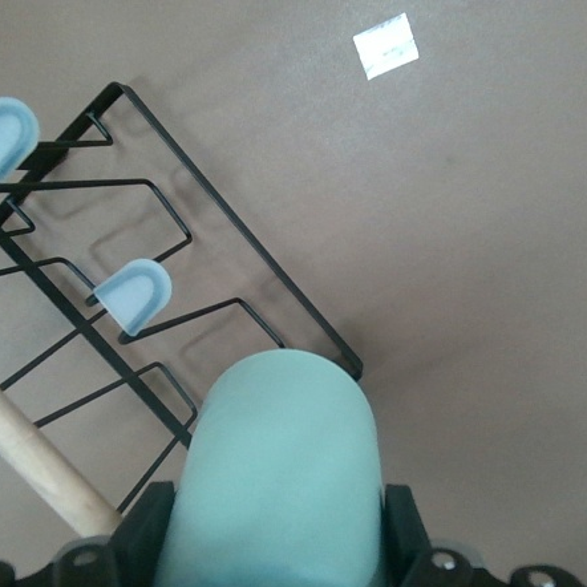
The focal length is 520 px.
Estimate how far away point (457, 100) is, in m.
0.283
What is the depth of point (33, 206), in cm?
32.7
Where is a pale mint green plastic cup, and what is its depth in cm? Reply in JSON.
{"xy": [274, 492], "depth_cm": 12.4}
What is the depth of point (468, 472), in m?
0.343
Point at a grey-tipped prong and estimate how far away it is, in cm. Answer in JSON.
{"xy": [133, 295], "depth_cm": 17.6}
